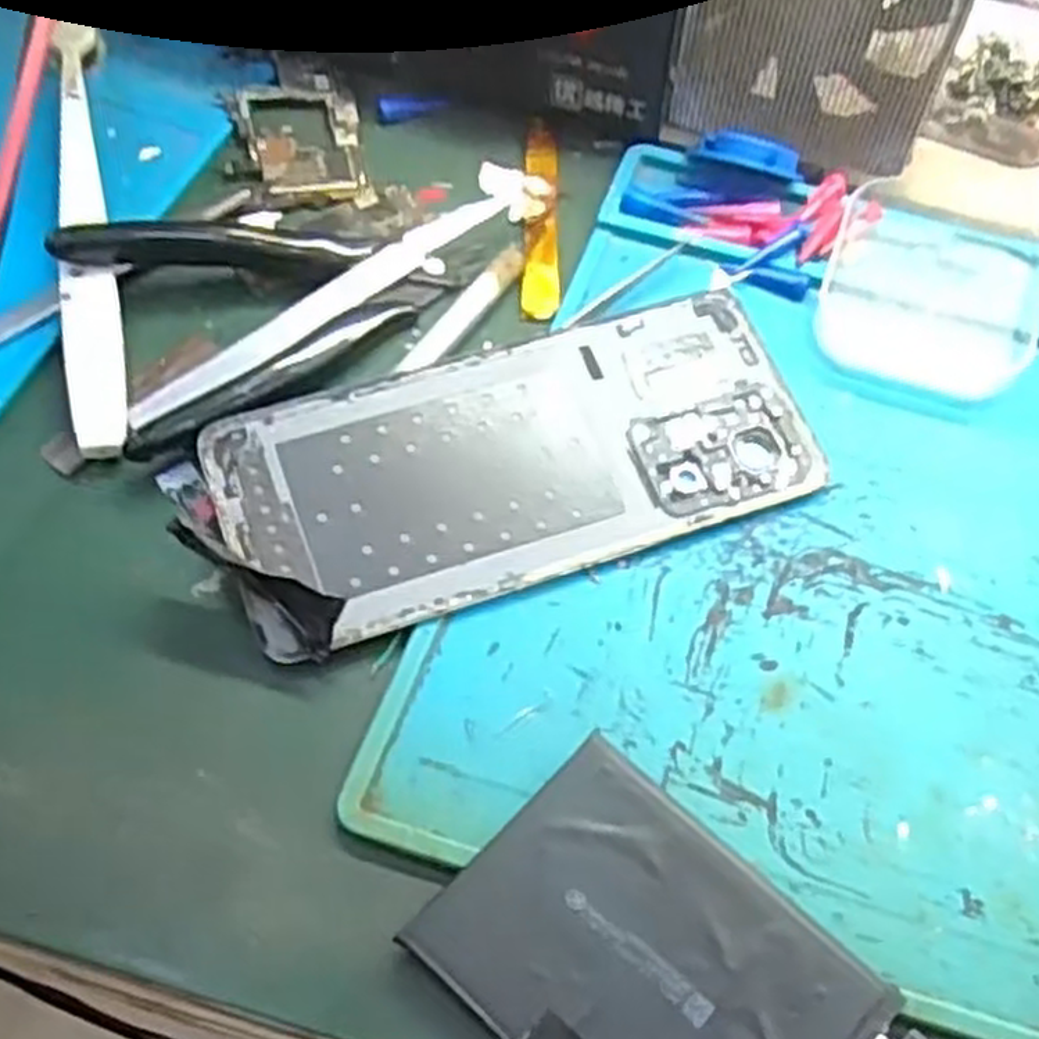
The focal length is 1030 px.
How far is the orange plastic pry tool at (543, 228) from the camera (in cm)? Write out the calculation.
Edges: (541, 122), (539, 322)
True span across the view ≈ 6.4 cm
Span in the image = √((541 − 539)² + (322 − 122)²) = 200 px
Distance = focal length × true span / span in the image = 1030 × 6.4 / 200 = 33.0 cm
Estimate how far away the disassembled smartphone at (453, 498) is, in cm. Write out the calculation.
Edges: (182, 540), (766, 350)
True span across the view ≈ 16.6 cm
Span in the image = √((766 − 182)² + (540 − 350)²) = 614 px
Distance = focal length × true span / span in the image = 1030 × 16.6 / 614 = 27.8 cm
